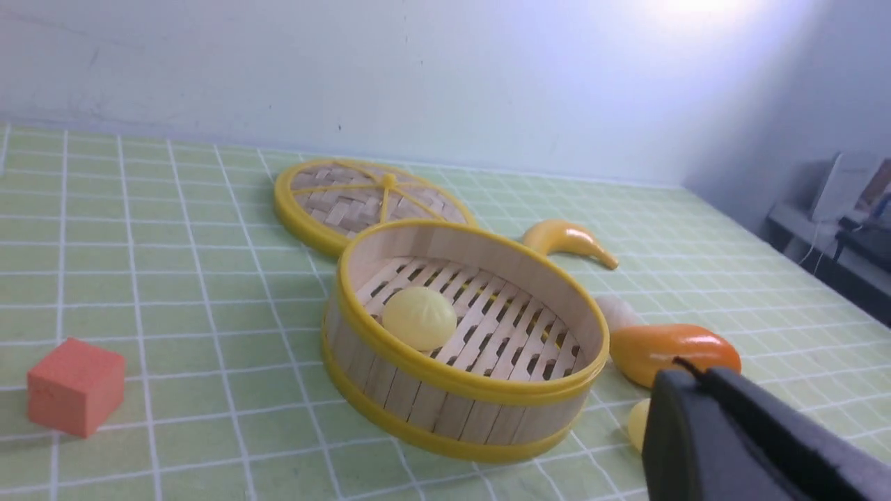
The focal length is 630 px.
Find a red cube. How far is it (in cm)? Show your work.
Location: (75, 380)
Edge pixels: (28, 372), (122, 401)
Size in pixels = sqrt((122 - 28)**2 + (401 - 372)**2) = 98 px
True size ~ 5.3 cm
Depth = focal length * true size / size in pixels = 630 * 5.3 / 98 = 34.1 cm
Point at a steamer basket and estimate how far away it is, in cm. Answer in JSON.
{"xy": [477, 399], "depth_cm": 39.3}
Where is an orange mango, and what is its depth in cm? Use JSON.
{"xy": [644, 345], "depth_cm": 53.1}
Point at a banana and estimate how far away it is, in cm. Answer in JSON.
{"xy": [555, 235], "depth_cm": 70.2}
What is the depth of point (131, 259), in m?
0.490
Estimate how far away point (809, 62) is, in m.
1.085
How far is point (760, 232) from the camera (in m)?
1.329
